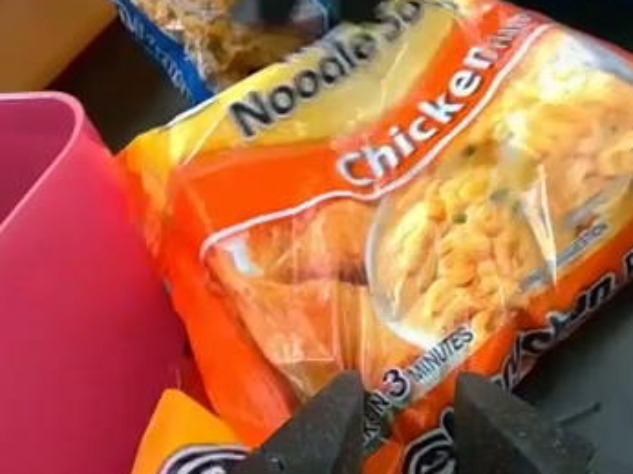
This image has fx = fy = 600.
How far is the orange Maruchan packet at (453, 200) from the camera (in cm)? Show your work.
Actual size ≈ 9.2 cm
Edges: (311, 46), (571, 328)
Size in the image = √((571 - 311)² + (328 - 46)²) = 384 px
Distance from the camera = focal length · actual size / size in the image = 600 · 9.2 / 384 = 14.4 cm
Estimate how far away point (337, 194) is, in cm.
12.9
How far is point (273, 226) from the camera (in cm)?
12.3
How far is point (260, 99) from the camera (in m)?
0.14
